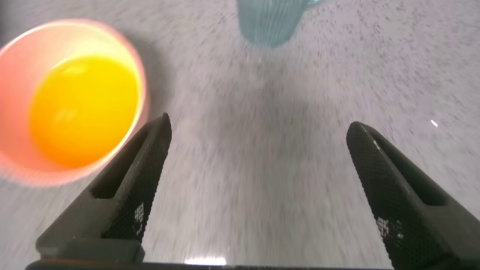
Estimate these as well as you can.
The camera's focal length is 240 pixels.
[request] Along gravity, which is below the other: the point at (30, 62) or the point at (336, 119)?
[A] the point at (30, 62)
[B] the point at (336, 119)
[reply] B
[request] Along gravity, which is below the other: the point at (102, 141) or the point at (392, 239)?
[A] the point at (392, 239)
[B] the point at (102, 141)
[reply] B
